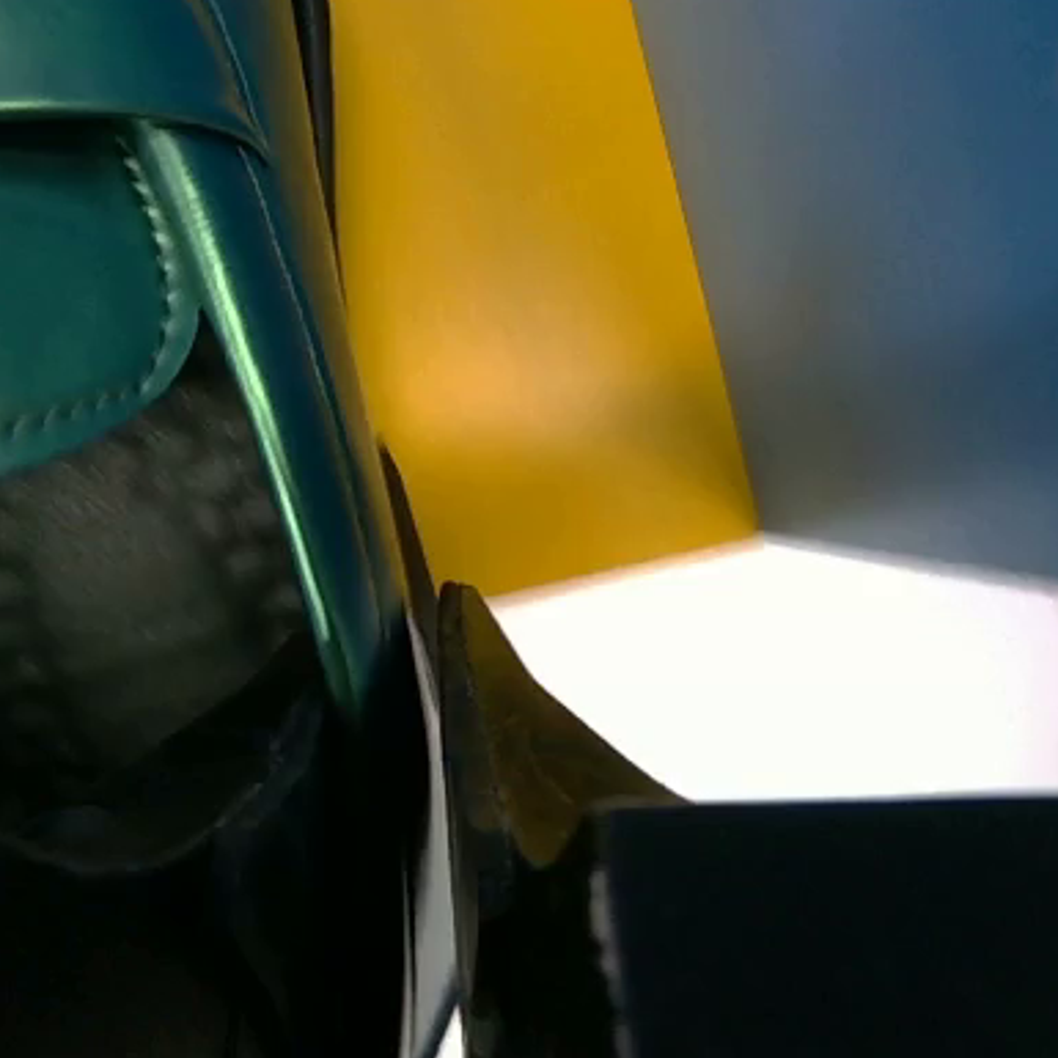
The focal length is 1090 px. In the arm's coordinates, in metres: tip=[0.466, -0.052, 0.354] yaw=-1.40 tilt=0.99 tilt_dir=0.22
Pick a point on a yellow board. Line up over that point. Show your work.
Yellow board: at (490, 218)
Going straight down, the gripper lands at: (401, 612)
Offset right in the picture ≈ 0.011 m
Offset up in the picture ≈ 0.071 m
Picture right, in the arm's axes = (cos(yaw), sin(yaw)) = (cos(-1.40), sin(-1.40)) = (0.170, -0.985)
Picture up, in the arm's axes = (-sin(yaw), cos(yaw)) = (0.985, 0.170)
Move = offset right × picture right + offset up × picture up = 0.011 × (0.170, -0.985) + 0.071 × (0.985, 0.170) = (0.072, 0.001) m
Target = tip + move = (0.466, -0.052) + (0.072, 0.001) = (0.538, -0.051) m
Length of the move = √(0.072² + 0.001²) = 0.072 m
Lined up already (within 0.02 m)? 0.072 ≥ 0.02, so no
